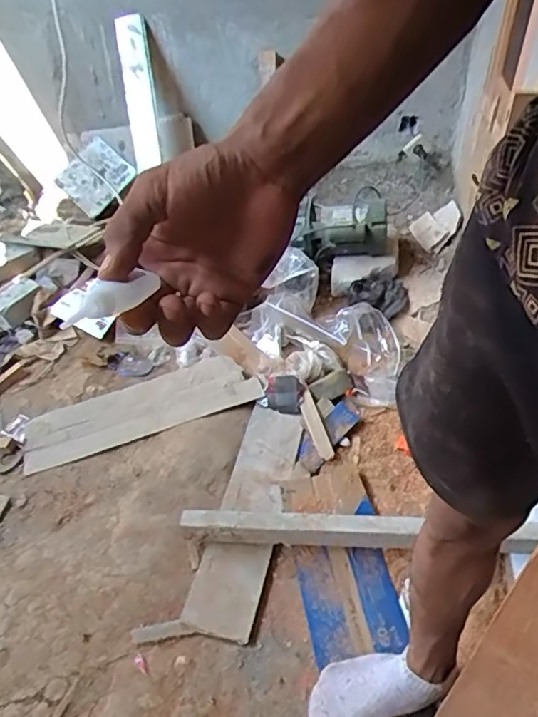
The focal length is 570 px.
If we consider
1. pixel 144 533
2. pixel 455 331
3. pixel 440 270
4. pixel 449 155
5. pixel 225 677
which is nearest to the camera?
pixel 455 331

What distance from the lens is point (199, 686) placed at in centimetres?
89.4

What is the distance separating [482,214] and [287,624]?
31.55 inches

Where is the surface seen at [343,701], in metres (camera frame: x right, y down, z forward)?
(0.117, 0.539, 0.871)

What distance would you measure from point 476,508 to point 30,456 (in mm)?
1045

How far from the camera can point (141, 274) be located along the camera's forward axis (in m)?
0.35

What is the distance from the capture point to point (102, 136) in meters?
1.88

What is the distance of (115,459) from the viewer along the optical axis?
1281 mm

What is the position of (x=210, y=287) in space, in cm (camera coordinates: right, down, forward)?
(-3.9, -4.7, 37.9)

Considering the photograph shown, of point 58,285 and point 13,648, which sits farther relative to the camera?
point 58,285

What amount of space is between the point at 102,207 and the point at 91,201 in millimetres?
41

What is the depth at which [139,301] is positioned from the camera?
1.114 ft

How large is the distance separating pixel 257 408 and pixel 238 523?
0.35 m

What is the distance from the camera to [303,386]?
1342 millimetres

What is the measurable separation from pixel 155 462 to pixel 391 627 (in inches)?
23.06

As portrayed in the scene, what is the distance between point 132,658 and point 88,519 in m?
0.32

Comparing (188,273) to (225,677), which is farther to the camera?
(225,677)

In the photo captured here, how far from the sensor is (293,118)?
0.36 metres

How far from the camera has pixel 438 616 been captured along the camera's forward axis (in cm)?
77.6

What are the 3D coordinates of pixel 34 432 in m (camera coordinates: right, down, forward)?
(-0.568, 0.181, 1.357)

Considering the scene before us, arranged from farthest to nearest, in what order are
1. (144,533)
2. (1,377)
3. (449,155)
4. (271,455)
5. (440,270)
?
1. (449,155)
2. (440,270)
3. (1,377)
4. (271,455)
5. (144,533)

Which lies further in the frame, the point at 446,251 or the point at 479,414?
the point at 446,251

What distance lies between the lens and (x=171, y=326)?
1.159 ft
